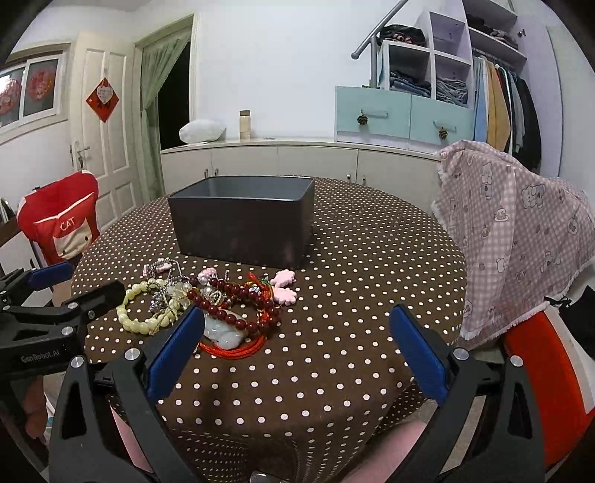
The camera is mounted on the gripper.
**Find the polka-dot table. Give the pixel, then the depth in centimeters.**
(353, 297), 18.3cm

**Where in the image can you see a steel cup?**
steel cup not found

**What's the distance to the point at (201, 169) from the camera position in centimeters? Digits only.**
115.4

